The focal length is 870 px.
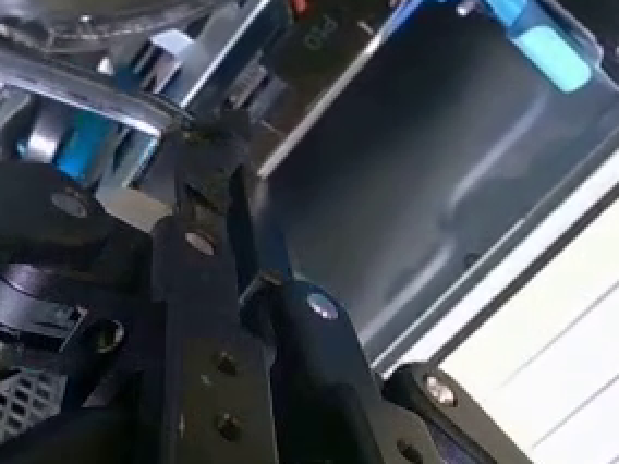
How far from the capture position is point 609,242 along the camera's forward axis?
38.3 centimetres

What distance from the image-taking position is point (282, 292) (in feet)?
0.40

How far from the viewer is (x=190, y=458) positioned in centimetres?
7.6

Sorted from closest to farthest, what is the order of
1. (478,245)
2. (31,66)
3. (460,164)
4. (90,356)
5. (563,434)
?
(90,356) < (31,66) < (478,245) < (460,164) < (563,434)

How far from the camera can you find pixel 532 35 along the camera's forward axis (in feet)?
0.55

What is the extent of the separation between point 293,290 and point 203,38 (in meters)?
0.10

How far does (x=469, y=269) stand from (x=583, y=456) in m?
0.28

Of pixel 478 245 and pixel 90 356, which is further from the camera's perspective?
pixel 478 245

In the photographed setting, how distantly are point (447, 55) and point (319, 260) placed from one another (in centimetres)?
7.2

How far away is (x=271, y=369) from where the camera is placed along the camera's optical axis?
11.6 cm

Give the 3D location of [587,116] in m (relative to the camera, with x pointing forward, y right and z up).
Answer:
(0.193, 0.058, 0.025)

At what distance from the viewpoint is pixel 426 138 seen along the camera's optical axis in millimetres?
243

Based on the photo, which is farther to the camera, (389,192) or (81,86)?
(389,192)

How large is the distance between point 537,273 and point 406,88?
10.2 cm

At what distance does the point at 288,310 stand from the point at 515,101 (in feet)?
0.40

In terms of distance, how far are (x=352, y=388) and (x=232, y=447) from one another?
0.02 m

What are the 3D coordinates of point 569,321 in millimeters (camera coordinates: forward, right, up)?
(399, 113, -39)

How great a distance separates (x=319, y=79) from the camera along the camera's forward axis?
0.574 feet

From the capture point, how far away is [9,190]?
3.99 inches

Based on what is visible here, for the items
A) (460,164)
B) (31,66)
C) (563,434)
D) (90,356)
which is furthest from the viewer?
(563,434)

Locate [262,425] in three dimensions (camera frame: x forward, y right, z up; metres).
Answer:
(0.086, -0.005, -0.019)

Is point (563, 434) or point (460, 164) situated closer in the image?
point (460, 164)

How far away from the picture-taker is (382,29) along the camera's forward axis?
0.17 meters
